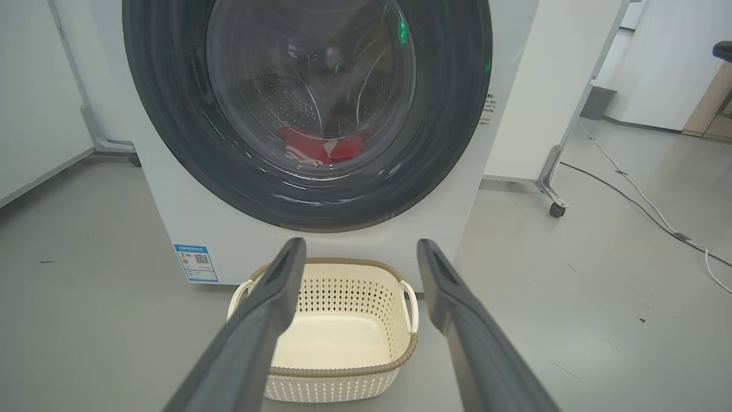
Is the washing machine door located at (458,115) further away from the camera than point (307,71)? no
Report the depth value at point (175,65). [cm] around 35.5 cm
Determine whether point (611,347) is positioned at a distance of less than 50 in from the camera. yes
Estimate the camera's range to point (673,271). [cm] around 85.6 cm
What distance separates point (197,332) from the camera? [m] around 0.544 m
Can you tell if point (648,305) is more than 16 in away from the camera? yes
